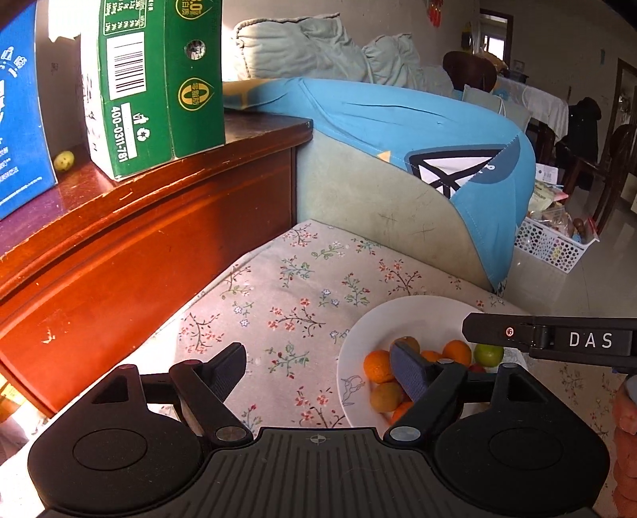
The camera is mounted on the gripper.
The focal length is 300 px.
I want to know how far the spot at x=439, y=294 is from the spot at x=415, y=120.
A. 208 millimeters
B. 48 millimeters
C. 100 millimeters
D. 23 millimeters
A
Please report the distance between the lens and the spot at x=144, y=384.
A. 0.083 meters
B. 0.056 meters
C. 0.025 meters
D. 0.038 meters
A
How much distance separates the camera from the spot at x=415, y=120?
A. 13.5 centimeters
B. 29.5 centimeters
B
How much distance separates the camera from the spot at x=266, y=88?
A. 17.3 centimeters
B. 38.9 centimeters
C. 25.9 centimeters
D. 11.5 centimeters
B
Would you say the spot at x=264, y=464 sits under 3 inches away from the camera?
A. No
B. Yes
B
